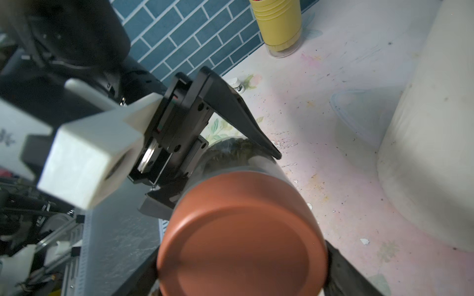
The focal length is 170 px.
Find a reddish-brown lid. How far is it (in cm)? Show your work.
Location: (242, 244)
Opposite edges: (165, 233), (321, 233)
Size in pixels = 321 − 165 = 156 px
Actual size ≈ 6.8 cm
Depth = focal length × actual size ÷ size in pixels = 170 × 6.8 ÷ 156 = 7.4 cm
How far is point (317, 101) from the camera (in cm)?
40.9
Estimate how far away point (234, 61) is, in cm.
62.9
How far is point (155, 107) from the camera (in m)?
0.128
